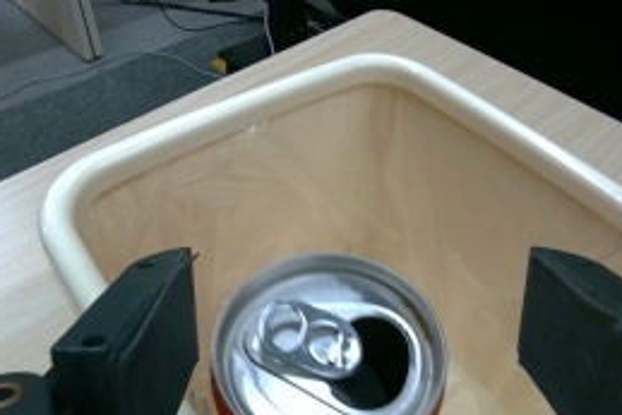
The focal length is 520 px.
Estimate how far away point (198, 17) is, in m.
1.715
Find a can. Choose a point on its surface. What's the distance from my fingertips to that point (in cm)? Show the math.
Where the fingertips would meet: pixel (366, 282), depth ≈ 11.4 cm
Can: pixel (330, 361), depth ≈ 12.0 cm
Forward = object depth - fingertip depth = 12.0 - 11.4 = 0.6 cm
Right of the fingertips ≈ -0.8 cm
Down from the fingertips ≈ 1.9 cm
Distance = sqrt(forward^2 + right^2 + down^2) = sqrt(0.6^2 + (-0.8)^2 + 1.9^2) = 2.1 cm
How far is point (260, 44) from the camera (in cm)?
156.1
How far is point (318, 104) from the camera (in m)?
0.205
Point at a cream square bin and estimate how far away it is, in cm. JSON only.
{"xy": [354, 159], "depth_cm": 23.5}
